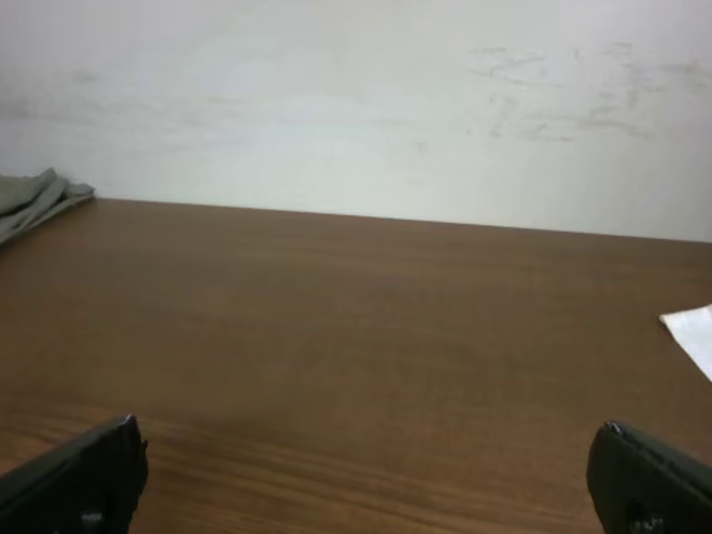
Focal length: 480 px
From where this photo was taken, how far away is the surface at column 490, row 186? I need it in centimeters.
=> I'd say 59.6cm.
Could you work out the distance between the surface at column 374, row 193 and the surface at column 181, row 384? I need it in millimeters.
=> Roughly 361mm.
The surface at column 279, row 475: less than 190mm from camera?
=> No.
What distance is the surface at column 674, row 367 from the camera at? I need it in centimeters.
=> The camera is 37.2cm from the surface at column 674, row 367.
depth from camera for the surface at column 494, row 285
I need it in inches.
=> Depth: 19.2in.
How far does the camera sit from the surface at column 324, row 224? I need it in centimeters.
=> Estimated at 63.0cm.
